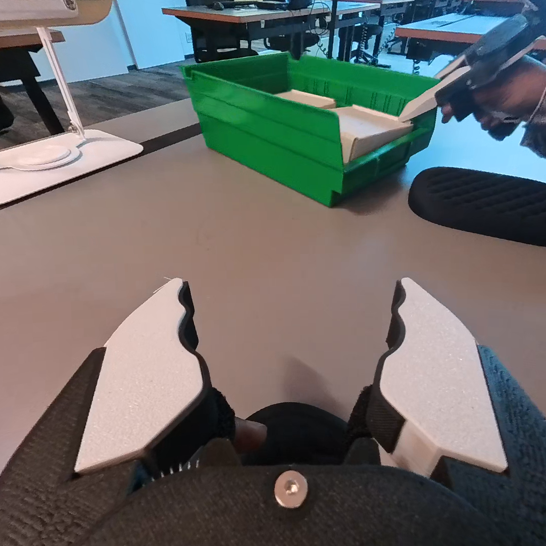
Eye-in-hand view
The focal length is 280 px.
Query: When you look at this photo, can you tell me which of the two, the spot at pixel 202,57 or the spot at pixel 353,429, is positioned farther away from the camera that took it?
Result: The spot at pixel 202,57.
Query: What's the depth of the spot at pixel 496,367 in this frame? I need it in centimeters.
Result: Approximately 7.1 cm.
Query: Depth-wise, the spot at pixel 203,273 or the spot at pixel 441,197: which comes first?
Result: The spot at pixel 203,273.
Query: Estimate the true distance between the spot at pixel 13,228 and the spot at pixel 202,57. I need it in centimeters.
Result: Approximately 307.2 cm.
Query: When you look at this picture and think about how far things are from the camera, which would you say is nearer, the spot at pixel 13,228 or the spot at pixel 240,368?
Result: The spot at pixel 240,368.
